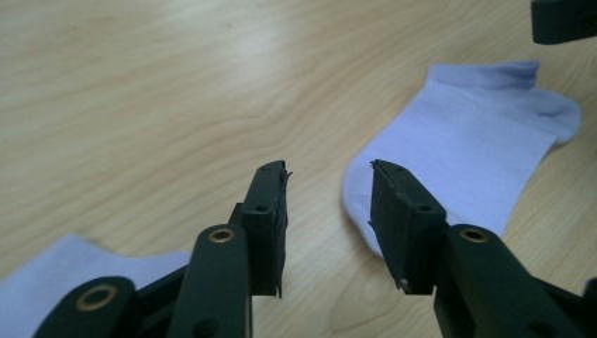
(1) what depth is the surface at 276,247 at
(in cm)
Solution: 8.0 centimeters
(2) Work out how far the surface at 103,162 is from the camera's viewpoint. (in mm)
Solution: 171 millimeters
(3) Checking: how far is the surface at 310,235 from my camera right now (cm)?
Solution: 15.3 centimeters
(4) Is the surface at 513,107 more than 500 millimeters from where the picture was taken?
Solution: no
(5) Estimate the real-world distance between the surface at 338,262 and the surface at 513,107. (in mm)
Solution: 162 millimeters
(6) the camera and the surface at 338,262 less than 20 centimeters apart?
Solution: yes
